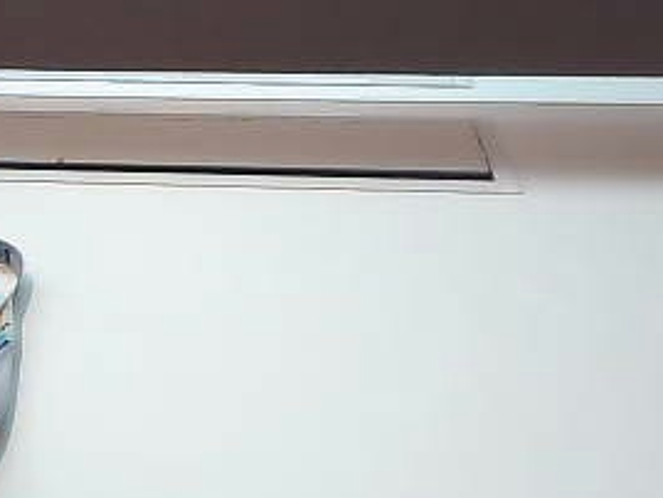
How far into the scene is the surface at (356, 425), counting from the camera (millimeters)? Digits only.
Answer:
424
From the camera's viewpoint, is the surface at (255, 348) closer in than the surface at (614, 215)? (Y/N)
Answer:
Y
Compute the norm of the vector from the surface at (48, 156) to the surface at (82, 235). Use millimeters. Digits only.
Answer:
116
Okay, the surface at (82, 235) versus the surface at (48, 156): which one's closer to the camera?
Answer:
surface at (82, 235)
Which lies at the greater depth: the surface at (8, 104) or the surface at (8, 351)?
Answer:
surface at (8, 104)
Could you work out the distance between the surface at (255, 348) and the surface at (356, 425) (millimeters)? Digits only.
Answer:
65
